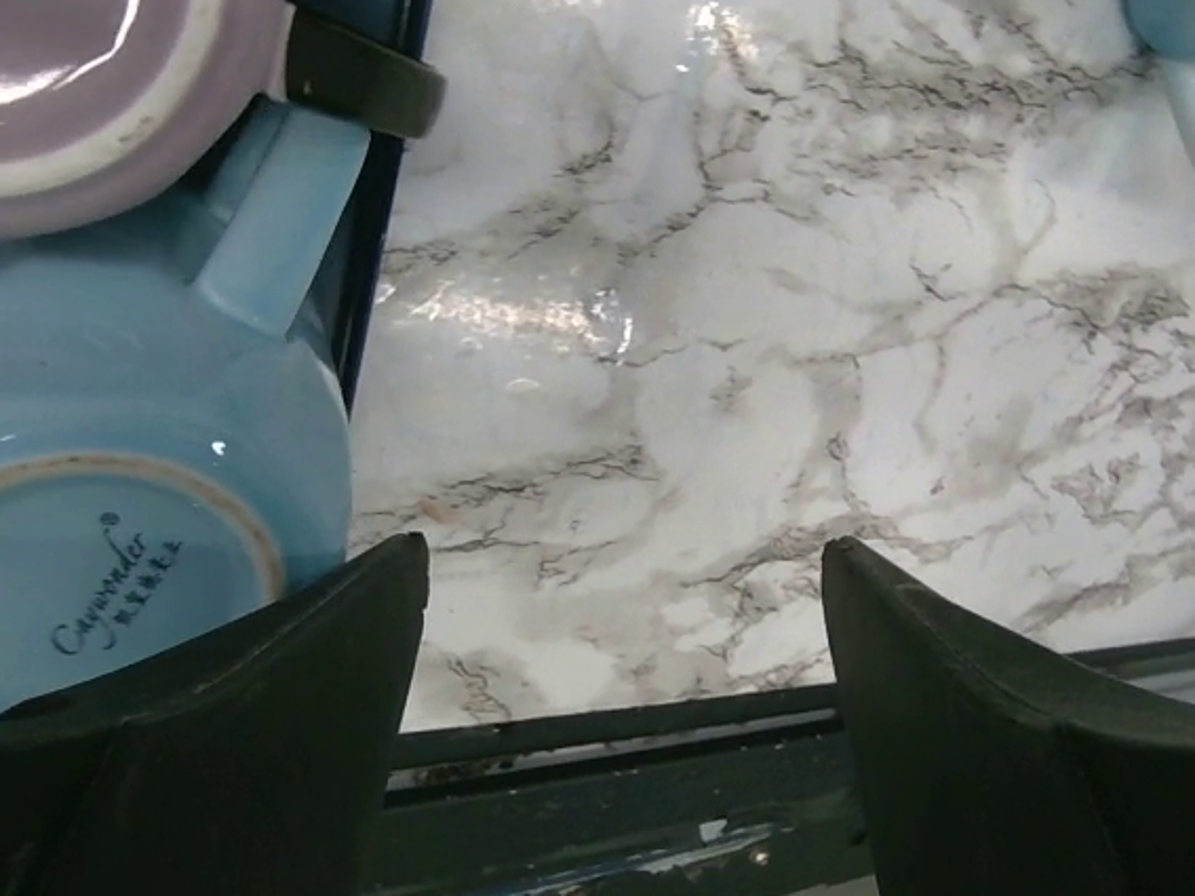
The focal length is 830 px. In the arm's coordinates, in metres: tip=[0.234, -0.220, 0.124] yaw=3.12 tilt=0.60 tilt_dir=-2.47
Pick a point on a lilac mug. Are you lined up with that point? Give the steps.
Lilac mug: at (125, 49)
Spot straight below the gripper: (454, 355)
Gap right in the picture ≈ -0.056 m
Gap up in the picture ≈ 0.084 m
Picture right, in the arm's axes = (cos(yaw), sin(yaw)) = (cos(3.12), sin(3.12)) = (-1.000, 0.022)
Picture up, in the arm's axes = (-sin(yaw), cos(yaw)) = (-0.022, -1.000)
Move = gap right × picture right + gap up × picture up = -0.056 × (-1.000, 0.022) + 0.084 × (-0.022, -1.000) = (0.054, -0.085) m
Target = tip + move = (0.234, -0.220) + (0.054, -0.085) = (0.288, -0.305) m
Distance to move = √(0.054² + (-0.085)²) = 0.101 m
Lined up (within 0.02 m)? 0.101 ≥ 0.02, so no
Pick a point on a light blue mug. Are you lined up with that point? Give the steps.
Light blue mug: at (167, 464)
Spot straight below the gripper: (454, 355)
Gap right in the picture ≈ -0.064 m
Gap up in the picture ≈ 0.034 m (measured parallel to the ground, though from here the point appears below the landing spot)
Picture right, in the arm's axes = (cos(yaw), sin(yaw)) = (cos(3.12), sin(3.12)) = (-1.000, 0.022)
Picture up, in the arm's axes = (-sin(yaw), cos(yaw)) = (-0.022, -1.000)
Move = gap right × picture right + gap up × picture up = -0.064 × (-1.000, 0.022) + 0.034 × (-0.022, -1.000) = (0.063, -0.035) m
Target = tip + move = (0.234, -0.220) + (0.063, -0.035) = (0.297, -0.255) m
Distance to move = √(0.063² + (-0.035)²) = 0.072 m
Lined up (within 0.02 m)? 0.072 ≥ 0.02, so no
